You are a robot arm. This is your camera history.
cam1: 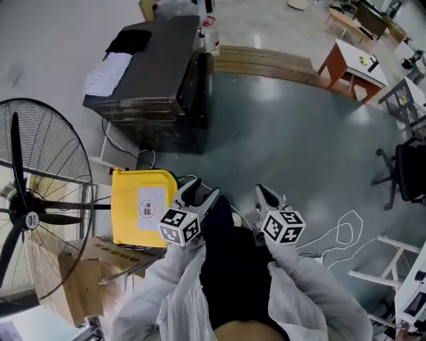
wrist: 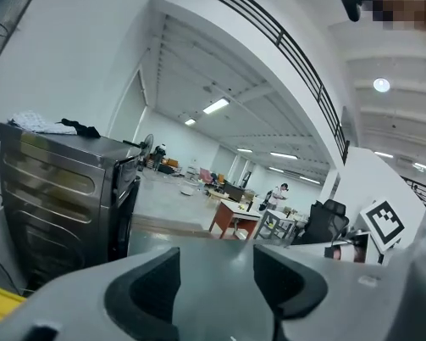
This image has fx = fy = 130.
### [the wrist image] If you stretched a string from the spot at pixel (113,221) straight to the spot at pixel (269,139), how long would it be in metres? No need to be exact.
4.6 meters

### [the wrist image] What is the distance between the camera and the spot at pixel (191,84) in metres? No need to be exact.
2.9 meters

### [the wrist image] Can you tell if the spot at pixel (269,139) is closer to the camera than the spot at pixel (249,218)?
No

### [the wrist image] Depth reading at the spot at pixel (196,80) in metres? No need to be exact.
2.7 meters

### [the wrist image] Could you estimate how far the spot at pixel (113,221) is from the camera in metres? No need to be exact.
0.3 meters

